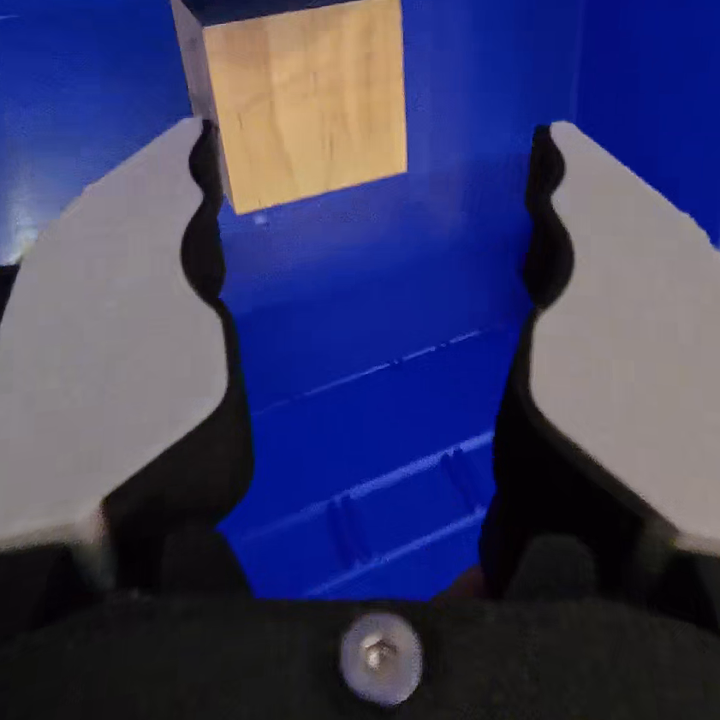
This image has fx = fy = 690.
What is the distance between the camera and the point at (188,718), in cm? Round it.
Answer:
5 cm.
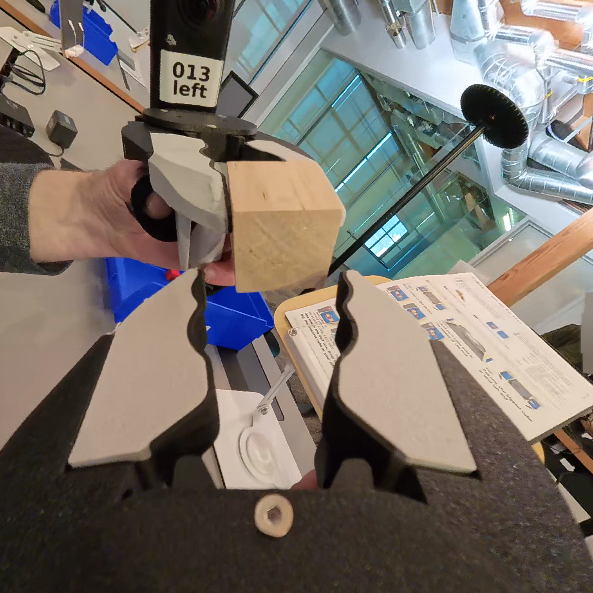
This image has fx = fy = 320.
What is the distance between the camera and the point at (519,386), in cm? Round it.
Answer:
46 cm.
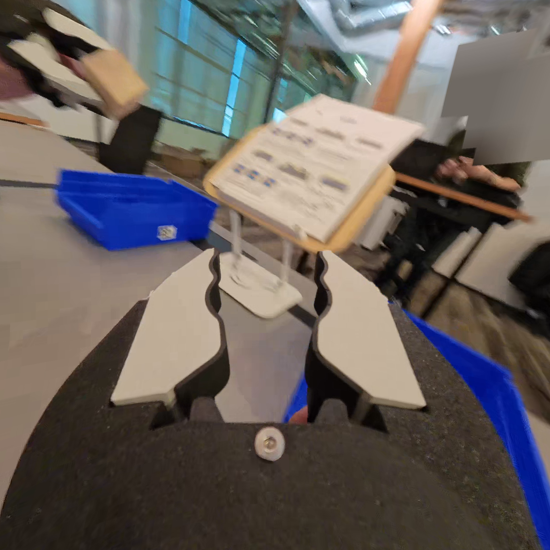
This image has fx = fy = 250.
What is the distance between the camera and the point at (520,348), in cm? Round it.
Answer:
263 cm.
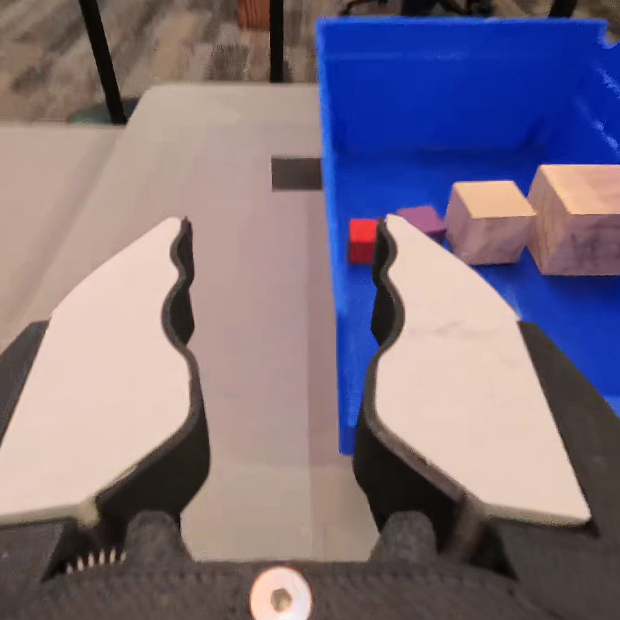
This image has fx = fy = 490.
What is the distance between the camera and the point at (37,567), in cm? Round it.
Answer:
6 cm.
